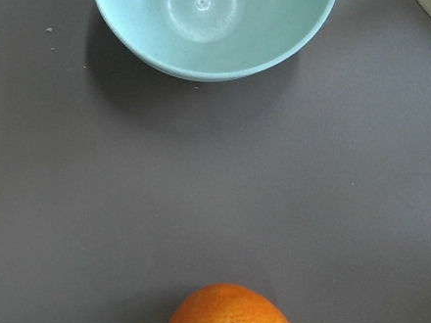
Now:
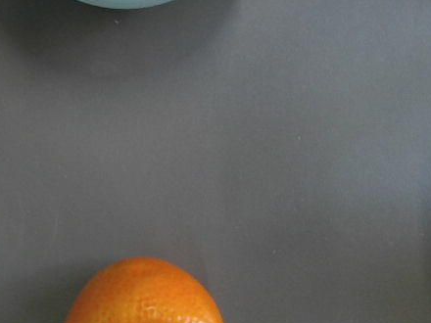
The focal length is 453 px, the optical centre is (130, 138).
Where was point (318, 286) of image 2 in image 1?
[373, 310]
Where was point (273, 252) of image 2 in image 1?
[333, 280]
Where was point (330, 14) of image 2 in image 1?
[376, 79]
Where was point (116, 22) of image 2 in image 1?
[196, 87]
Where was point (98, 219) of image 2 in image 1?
[184, 251]
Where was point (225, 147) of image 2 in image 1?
[290, 191]
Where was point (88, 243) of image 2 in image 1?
[176, 270]
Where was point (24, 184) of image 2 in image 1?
[123, 221]
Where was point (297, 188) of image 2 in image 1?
[352, 226]
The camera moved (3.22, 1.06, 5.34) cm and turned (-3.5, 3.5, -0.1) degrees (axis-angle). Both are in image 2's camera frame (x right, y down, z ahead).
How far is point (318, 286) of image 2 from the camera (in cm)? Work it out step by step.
Match in image 1: (373, 310)
Lens distortion: small
Corrected for the turn = (373, 310) rotated by (3.5, -3.5, 0.1) degrees = (334, 275)
Shift in x = 334 − 318 = 16 px
Pixels from centre = 334 − 130 = 204 px
Depth = (focal length × move right − pixels from centre × move ahead) ÷ shift = (453 × 3.22 − 204 × 5.34) ÷ 16 = (1458.66 − 1089.36) ÷ 16 = 369.3 ÷ 16 = 23.1 cm
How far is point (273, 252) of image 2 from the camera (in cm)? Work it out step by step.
Match in image 1: (333, 280)
Lens distortion: small
Corrected for the turn = (333, 280) rotated by (3.5, -3.5, 0.1) degrees = (297, 247)
Shift in x = 297 − 273 = 24 px
Pixels from centre = 297 − 130 = 167 px
Depth = (focal length × move right − pixels from centre × move ahead) ÷ shift = (453 × 3.22 − 167 × 5.34) ÷ 24 = (1458.66 − 891.78) ÷ 24 = 566.88 ÷ 24 = 23.6 cm
